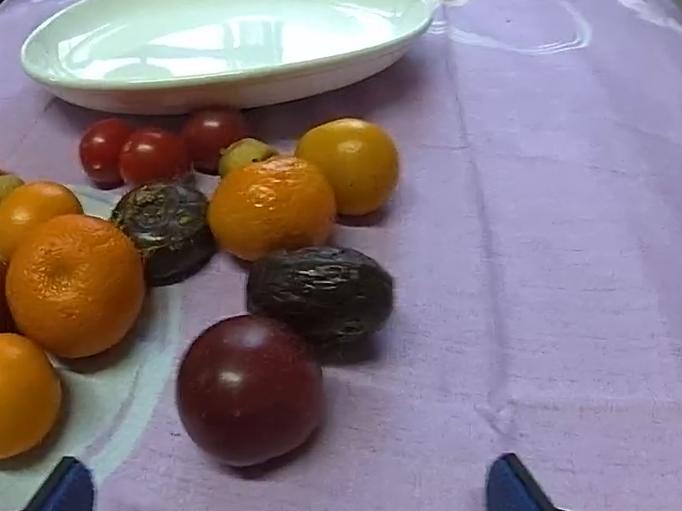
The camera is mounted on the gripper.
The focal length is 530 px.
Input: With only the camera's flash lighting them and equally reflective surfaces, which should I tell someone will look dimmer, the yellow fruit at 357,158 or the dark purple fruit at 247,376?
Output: the yellow fruit
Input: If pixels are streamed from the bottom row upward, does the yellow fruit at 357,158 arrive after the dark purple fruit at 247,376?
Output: yes
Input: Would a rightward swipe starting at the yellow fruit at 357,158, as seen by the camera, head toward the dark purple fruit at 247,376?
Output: no
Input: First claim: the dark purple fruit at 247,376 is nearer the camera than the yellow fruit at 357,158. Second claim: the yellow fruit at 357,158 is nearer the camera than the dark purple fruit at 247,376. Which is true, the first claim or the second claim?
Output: the first claim
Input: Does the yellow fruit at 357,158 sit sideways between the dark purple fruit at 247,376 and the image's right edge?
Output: yes
